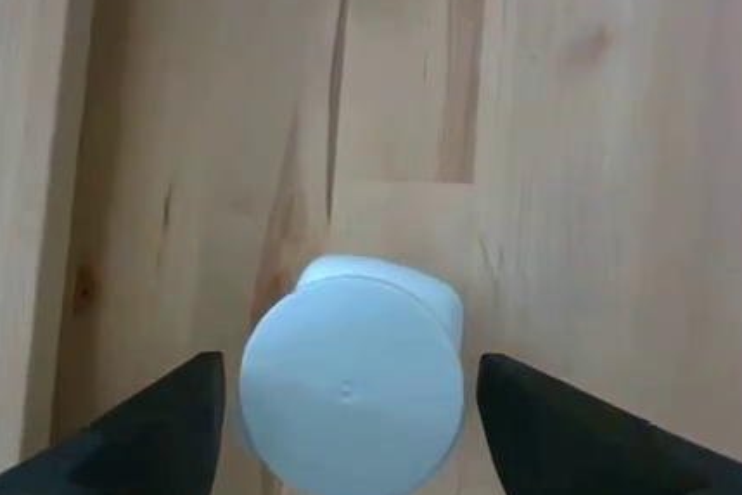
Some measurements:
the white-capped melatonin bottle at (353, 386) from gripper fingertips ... 0.3 inches.
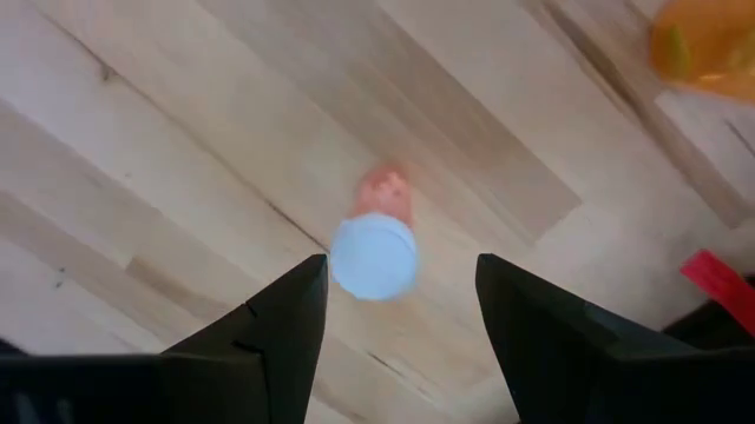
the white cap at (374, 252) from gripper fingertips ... 0.6 inches.
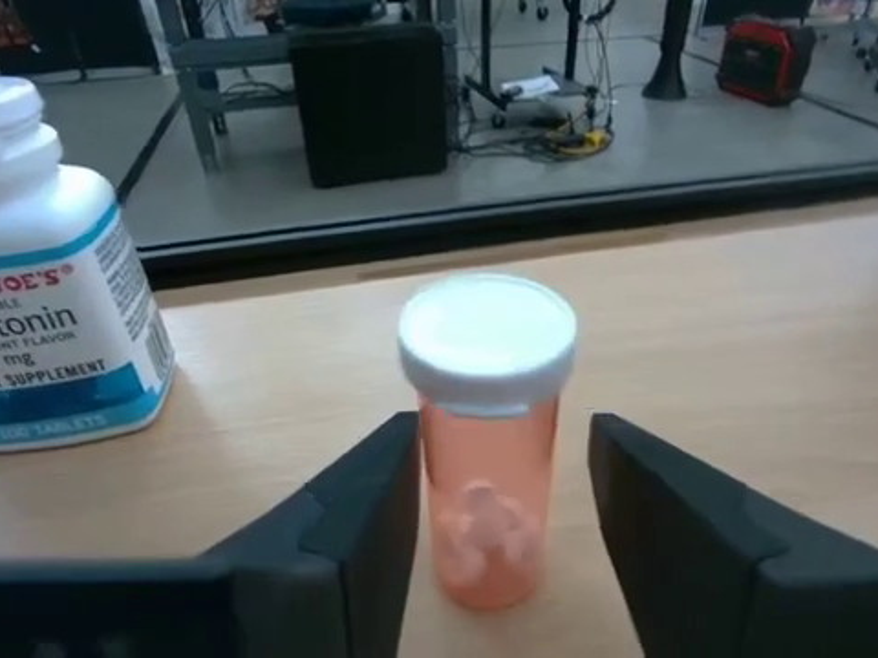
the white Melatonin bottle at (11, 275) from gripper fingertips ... 4.4 inches.
